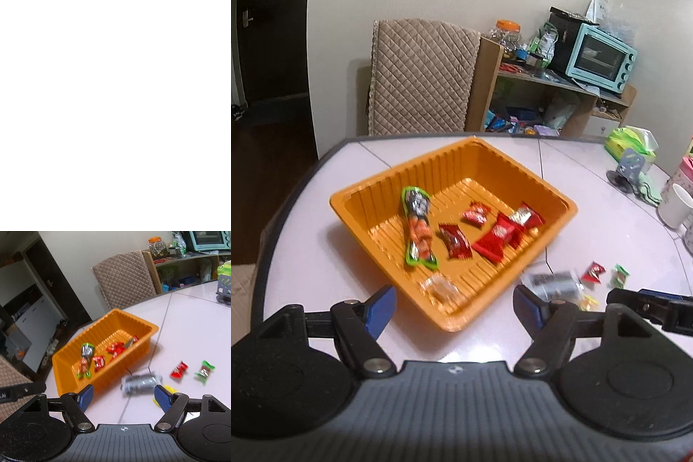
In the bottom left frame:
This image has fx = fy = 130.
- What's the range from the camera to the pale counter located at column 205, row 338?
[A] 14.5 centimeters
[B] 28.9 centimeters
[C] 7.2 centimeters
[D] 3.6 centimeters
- [B] 28.9 centimeters
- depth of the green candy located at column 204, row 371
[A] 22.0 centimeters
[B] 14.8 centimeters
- [A] 22.0 centimeters
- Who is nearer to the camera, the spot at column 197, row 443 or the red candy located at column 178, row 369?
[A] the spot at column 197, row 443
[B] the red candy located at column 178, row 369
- [A] the spot at column 197, row 443
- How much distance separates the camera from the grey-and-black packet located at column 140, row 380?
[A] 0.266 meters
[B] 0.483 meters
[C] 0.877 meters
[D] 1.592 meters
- [A] 0.266 meters
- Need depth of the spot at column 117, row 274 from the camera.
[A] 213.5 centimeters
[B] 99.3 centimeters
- [B] 99.3 centimeters
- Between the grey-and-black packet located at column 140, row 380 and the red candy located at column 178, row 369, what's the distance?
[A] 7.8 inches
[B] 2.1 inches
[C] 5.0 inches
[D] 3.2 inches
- [D] 3.2 inches
